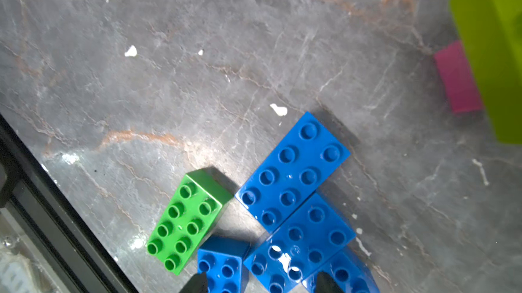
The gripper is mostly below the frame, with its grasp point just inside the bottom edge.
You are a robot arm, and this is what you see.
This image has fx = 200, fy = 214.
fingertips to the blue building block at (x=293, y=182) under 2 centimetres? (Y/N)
N

